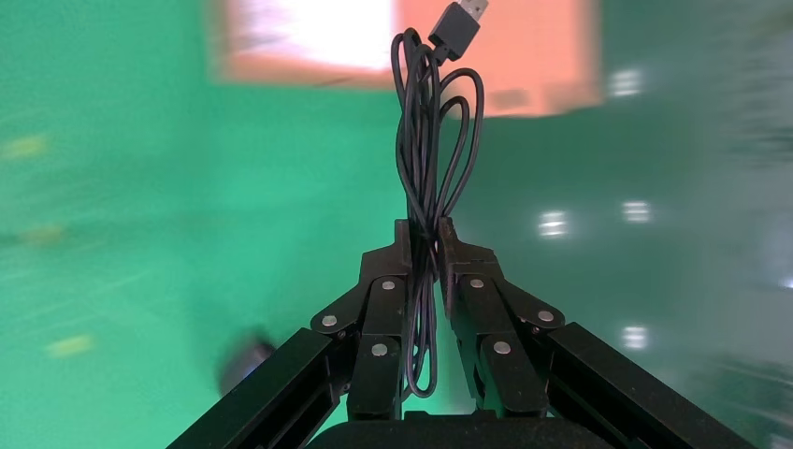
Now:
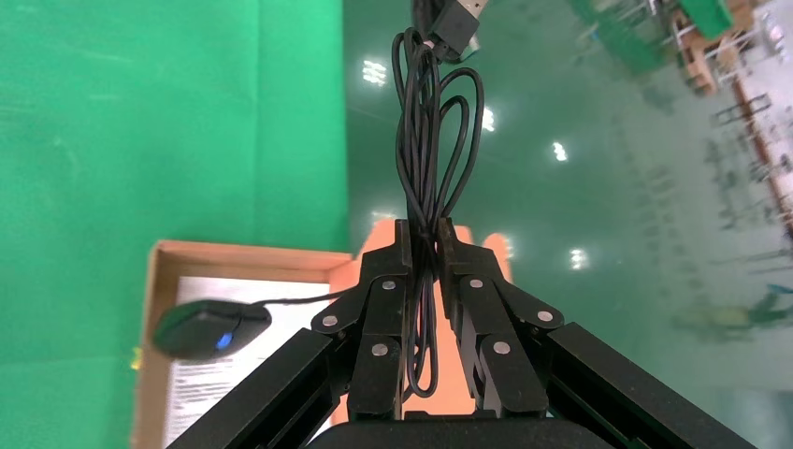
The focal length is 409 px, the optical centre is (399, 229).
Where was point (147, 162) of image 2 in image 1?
out of view
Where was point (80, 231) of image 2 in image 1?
out of view
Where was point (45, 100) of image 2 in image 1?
out of view
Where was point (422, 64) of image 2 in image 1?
moved
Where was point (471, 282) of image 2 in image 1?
on the gripper
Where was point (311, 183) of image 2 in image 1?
out of view
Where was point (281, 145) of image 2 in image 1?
out of view
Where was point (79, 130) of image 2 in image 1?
out of view
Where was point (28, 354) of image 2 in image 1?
out of view
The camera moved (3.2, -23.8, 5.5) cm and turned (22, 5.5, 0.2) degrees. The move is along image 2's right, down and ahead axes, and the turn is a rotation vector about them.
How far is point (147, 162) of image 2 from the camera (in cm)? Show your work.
In image 1: out of view, so can't triangulate
Depth by eye: about 36.8 cm
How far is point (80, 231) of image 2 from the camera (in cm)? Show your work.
In image 1: out of view, so can't triangulate
Depth by eye: about 32.2 cm
